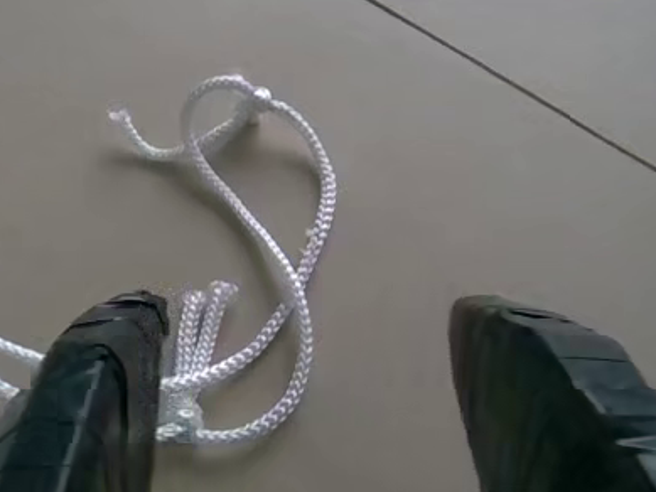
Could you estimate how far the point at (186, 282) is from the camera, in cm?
13.9 centimetres
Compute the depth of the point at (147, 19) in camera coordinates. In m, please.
0.184 metres
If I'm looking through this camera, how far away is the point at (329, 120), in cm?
16.1 centimetres
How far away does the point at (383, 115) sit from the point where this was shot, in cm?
16.1 centimetres
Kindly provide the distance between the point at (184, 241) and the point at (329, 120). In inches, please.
1.8 inches
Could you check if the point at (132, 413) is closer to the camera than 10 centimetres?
yes
